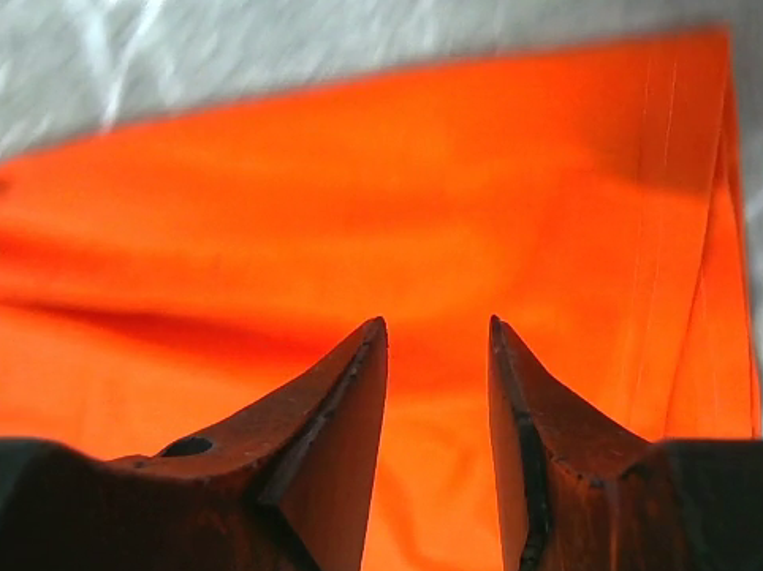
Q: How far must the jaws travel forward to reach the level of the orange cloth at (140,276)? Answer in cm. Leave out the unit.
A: 5.5
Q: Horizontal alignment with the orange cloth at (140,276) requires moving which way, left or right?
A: left
